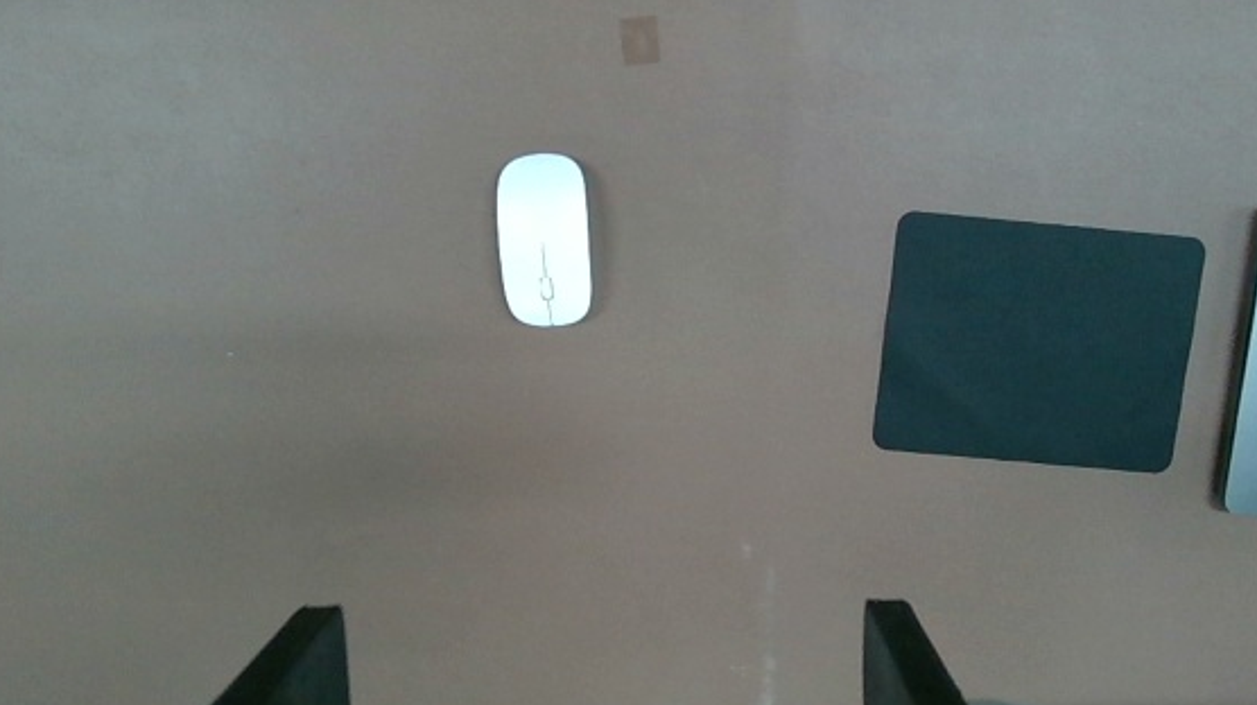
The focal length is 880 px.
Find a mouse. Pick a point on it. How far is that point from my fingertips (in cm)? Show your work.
Where the fingertips would meet: at (609, 618), depth ≈ 16.4 cm
Mouse: at (548, 240), depth ≈ 57.2 cm
Forward = object depth − fingertip depth = 57.2 − 16.4 = 40.8 cm
Right of the fingertips ≈ -6.6 cm
Down from the fingertips ≈ -9.3 cm
Straight-line distance = √(forward² + right² + down²) = √(40.8² + (-6.6)² + (-9.3)²) = 42.4 cm
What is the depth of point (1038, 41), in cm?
56.4
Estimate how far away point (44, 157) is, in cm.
57.6
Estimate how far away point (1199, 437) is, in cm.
59.4
